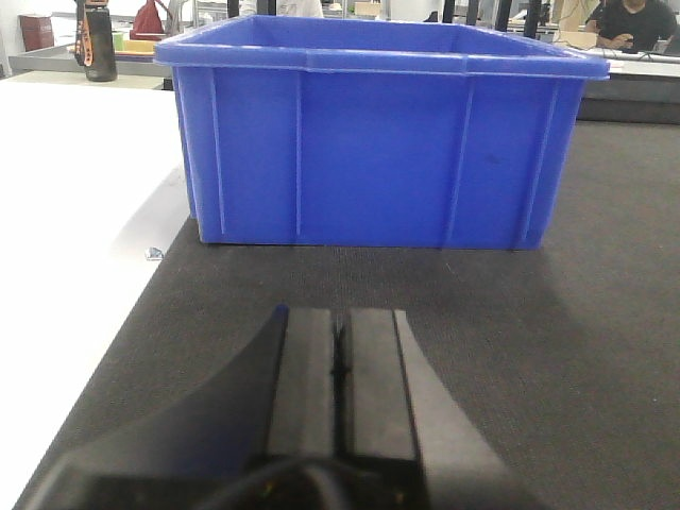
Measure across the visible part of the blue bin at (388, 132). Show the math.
Physical size ≈ 32.4 cm
Endpoints: (180, 128), (570, 136)
Apparent size = √((570 - 180)² + (136 - 128)²) = 390 px
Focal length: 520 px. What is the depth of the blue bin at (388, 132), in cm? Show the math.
Distance = focal length · physical size / apparent size = 520 · 32.4 / 390 = 43.2 cm
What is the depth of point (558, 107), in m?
0.426
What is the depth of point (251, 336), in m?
0.353
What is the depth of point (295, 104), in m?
0.418
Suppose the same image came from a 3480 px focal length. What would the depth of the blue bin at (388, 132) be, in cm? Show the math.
Distance = focal length · physical size / apparent size = 3480 · 32.4 / 390 = 289.1 cm
